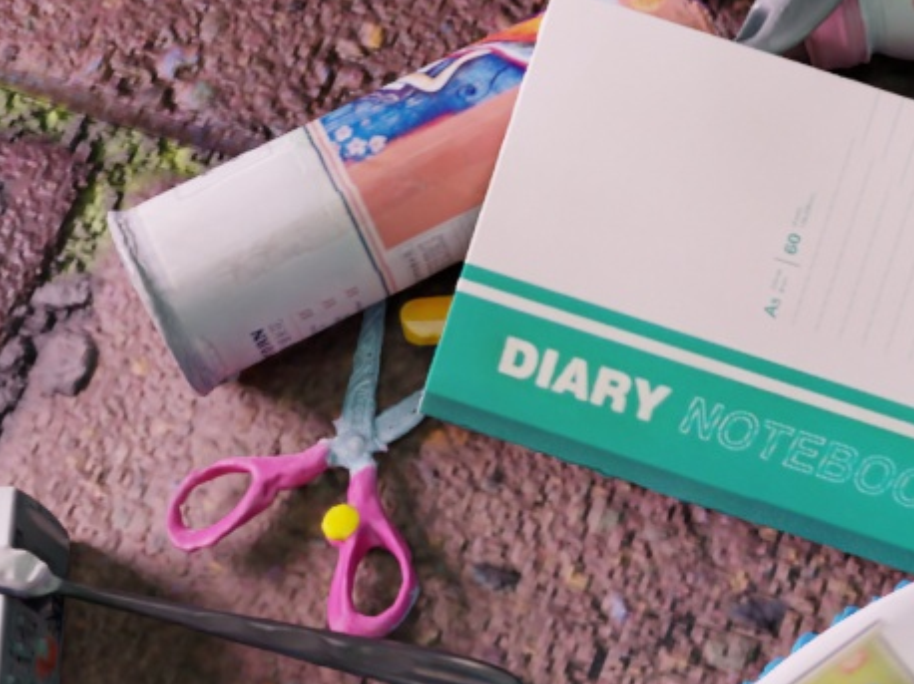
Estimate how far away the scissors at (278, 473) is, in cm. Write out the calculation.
Edge pixels: (382, 302), (382, 637)
Real size across the view ≈ 11.7 cm
Apparent size = 637 - 302 = 335 px
Focal length ≈ 1830 px
Depth = focal length · real size / apparent size = 1830 · 11.7 / 335 = 63.9 cm
